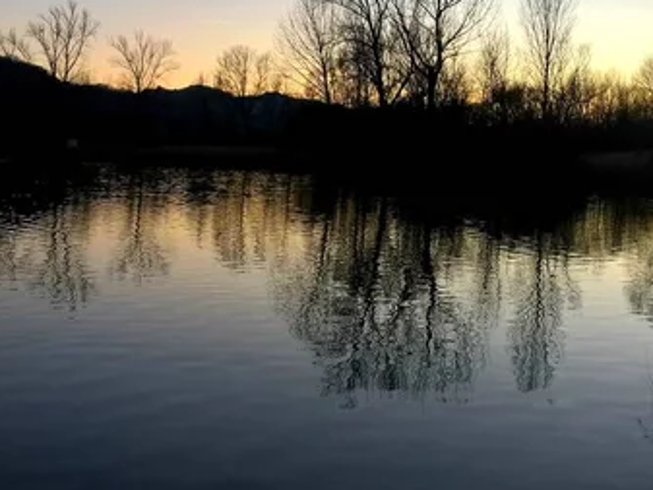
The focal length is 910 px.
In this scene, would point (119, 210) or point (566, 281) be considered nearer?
point (566, 281)

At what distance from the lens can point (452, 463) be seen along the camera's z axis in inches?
349

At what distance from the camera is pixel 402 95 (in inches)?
2416

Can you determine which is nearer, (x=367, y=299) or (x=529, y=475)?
(x=529, y=475)

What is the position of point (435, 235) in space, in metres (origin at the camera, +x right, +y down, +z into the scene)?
(3.37, -0.31, 28.40)

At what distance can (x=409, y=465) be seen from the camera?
8.75 m

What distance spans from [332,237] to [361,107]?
3929 cm

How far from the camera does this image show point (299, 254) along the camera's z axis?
78.5ft

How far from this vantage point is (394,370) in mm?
12430

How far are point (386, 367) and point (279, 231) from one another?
16.9 metres

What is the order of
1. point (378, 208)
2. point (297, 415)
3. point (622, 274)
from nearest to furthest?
1. point (297, 415)
2. point (622, 274)
3. point (378, 208)

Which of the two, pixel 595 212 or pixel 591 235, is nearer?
pixel 591 235

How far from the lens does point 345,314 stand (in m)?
16.1

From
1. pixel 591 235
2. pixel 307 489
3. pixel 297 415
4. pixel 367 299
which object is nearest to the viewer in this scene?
pixel 307 489

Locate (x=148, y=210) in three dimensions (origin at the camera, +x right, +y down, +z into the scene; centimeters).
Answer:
(-673, -133, 3460)

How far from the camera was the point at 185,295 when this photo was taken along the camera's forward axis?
677 inches

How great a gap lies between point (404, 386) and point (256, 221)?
68.6 feet

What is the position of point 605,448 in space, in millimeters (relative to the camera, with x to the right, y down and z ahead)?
(2904, 2114, 9563)

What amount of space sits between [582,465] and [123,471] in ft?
14.3

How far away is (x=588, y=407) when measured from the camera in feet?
36.0

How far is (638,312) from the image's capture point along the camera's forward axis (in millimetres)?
17402

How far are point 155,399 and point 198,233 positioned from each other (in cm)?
1770

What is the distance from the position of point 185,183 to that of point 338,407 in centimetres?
4462
